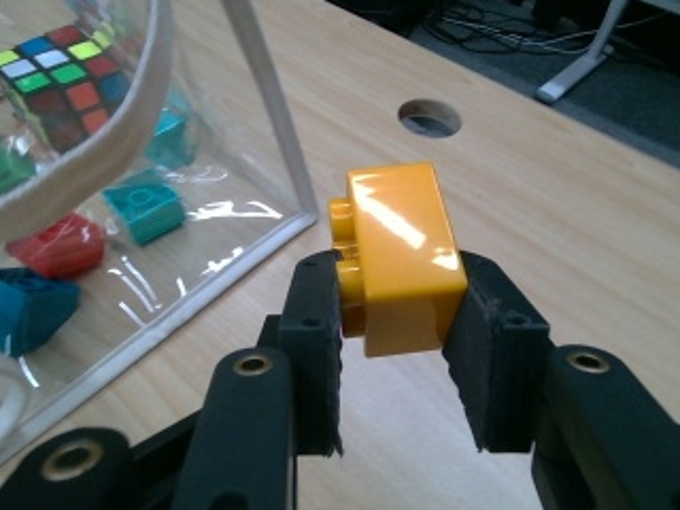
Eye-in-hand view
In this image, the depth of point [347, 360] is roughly 229 millimetres.
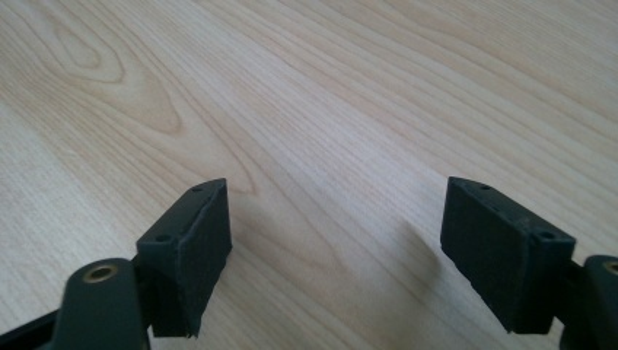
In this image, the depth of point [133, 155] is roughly 117 millimetres.
